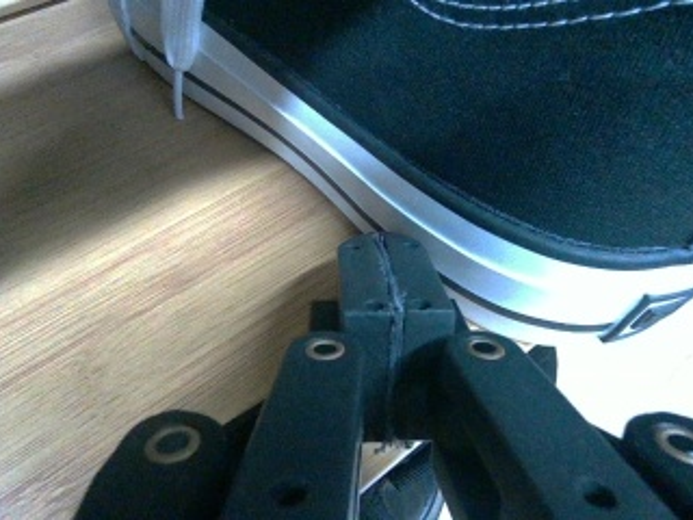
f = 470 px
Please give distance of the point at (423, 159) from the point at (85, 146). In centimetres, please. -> 10.0 centimeters
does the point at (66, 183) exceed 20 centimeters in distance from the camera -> no
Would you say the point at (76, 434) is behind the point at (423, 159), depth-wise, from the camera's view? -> no
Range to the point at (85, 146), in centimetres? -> 13.8 centimeters
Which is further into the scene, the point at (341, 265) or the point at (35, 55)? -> the point at (35, 55)
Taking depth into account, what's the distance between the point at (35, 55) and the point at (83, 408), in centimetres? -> 13.0 centimeters
